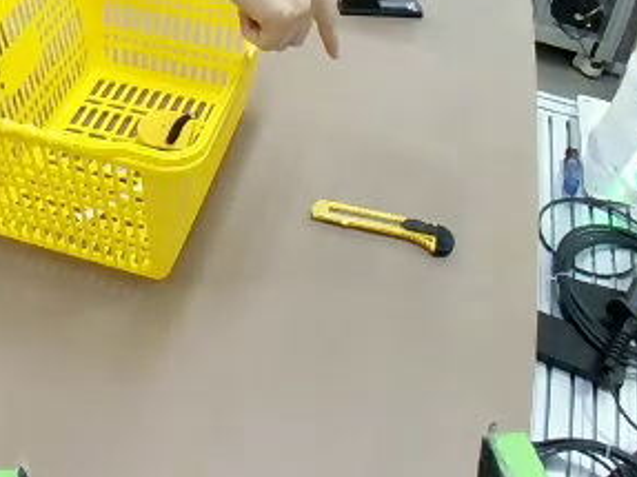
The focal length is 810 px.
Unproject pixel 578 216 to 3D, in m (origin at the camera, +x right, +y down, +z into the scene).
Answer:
(0.362, -0.029, 1.081)

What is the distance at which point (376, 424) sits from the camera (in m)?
0.654

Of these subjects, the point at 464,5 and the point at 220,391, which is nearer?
the point at 220,391

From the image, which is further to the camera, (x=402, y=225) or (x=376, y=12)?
(x=376, y=12)

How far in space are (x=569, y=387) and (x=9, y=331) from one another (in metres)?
0.606

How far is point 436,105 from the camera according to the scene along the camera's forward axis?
3.129ft

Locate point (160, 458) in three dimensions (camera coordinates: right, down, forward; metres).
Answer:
(-0.120, 0.173, 0.605)

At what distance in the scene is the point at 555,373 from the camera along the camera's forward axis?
0.894 metres

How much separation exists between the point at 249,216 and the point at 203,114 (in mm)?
155

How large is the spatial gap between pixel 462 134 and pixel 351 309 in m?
0.303

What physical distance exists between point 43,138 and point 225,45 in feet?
1.125

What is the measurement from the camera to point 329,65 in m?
0.978

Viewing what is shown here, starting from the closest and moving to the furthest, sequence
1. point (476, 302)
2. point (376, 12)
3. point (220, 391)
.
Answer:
point (220, 391) < point (476, 302) < point (376, 12)

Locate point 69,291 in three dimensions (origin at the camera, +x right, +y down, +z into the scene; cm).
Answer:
(-22.1, 4.8, 69.4)

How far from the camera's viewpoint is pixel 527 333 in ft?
2.436

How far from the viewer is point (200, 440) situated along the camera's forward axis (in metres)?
0.620

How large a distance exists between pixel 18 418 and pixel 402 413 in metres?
0.317

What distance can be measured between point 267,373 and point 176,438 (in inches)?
3.86

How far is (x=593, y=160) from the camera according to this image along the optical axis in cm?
114.1

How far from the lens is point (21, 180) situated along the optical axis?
0.625 m

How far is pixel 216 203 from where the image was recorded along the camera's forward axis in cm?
79.2

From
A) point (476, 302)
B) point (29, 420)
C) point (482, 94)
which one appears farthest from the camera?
point (482, 94)

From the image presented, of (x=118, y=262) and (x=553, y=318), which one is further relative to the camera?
(x=553, y=318)
